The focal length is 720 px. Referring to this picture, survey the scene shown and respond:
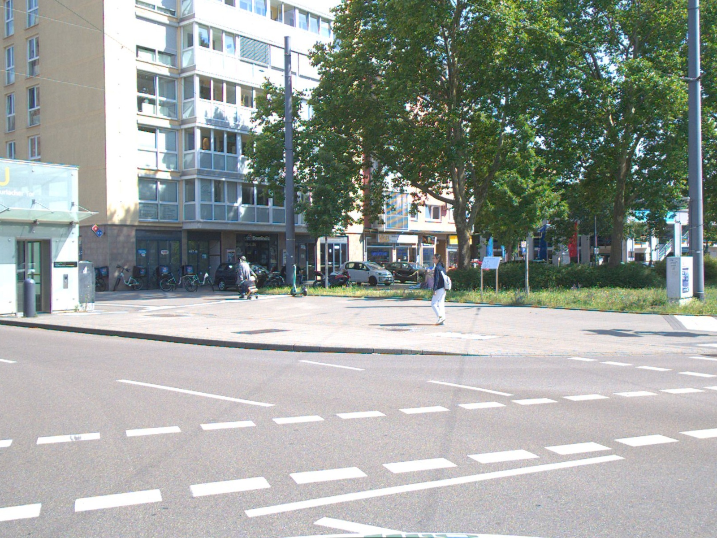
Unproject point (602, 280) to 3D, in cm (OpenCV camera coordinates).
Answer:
(1207, 55, 3535)

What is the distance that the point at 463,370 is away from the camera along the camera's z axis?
33.1ft

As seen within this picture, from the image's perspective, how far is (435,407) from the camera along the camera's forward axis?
7.43 meters

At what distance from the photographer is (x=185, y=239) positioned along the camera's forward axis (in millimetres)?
40973

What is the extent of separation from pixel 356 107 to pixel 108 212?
1371 centimetres

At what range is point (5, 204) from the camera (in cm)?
2081

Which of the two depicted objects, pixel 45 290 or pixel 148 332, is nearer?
pixel 148 332

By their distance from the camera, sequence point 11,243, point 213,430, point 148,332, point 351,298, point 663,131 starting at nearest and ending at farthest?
point 213,430
point 148,332
point 11,243
point 351,298
point 663,131

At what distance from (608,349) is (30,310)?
16208 millimetres

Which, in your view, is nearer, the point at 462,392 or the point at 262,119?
the point at 462,392

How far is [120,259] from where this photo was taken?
1498 inches

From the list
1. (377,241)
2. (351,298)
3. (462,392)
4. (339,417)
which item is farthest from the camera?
(377,241)

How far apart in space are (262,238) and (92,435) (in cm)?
3927

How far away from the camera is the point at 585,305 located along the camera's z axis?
808 inches

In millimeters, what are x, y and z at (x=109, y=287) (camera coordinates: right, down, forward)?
(-12766, 916, 37515)

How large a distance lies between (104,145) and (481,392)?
33354mm

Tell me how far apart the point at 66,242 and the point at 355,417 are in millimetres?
17726

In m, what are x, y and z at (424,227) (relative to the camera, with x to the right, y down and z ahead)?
(5.32, -3.16, 58.56)

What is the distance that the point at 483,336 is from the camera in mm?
14724

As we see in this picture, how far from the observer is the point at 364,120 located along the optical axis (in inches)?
1500

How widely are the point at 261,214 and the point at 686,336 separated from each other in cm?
3192

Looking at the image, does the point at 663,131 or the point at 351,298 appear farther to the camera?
the point at 663,131

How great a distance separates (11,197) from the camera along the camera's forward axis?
21.0m
